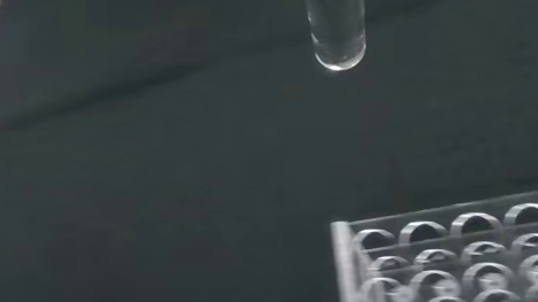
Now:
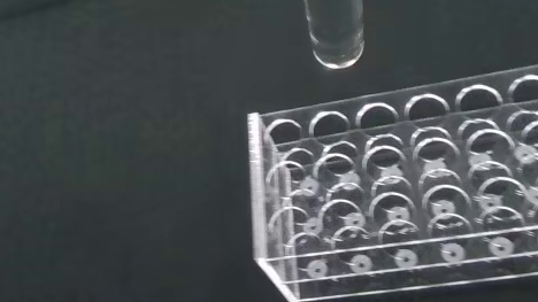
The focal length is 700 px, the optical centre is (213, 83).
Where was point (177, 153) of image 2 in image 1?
[259, 256]
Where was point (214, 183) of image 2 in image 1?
[300, 291]
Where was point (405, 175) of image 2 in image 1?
[511, 286]
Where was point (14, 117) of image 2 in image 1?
[90, 213]
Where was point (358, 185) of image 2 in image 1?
[460, 297]
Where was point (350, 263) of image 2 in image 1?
out of view
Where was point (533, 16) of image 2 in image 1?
out of view
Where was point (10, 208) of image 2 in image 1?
out of view
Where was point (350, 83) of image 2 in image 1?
[441, 182]
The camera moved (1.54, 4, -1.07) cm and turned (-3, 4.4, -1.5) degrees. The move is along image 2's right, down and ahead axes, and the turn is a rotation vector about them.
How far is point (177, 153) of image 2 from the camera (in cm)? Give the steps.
Same point in image 1: (259, 256)
Lens distortion: small
Corrected for the turn = (259, 256) rotated by (3, -4.4, 1.5) degrees = (201, 218)
Shift in y = 218 - 153 = 65 px
Pixels from centre = 218 - 83 = 135 px
Depth = (focal length · move down - pixels from centre · move ahead) / shift = (700 · 4 - 135 · (-1.07)) / 65 = (2800 - (-144.45)) / 65 = 2944.45 / 65 = 45.3 cm
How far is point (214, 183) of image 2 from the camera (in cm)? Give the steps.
Same point in image 1: (300, 291)
Lens distortion: small
Corrected for the turn = (300, 291) rotated by (3, -4.4, 1.5) degrees = (240, 252)
Shift in y = 252 - 183 = 69 px
Pixels from centre = 252 - 83 = 169 px
Depth = (focal length · move down - pixels from centre · move ahead) / shift = (700 · 4 - 169 · (-1.07)) / 69 = (2800 - (-180.83)) / 69 = 2980.83 / 69 = 43.2 cm
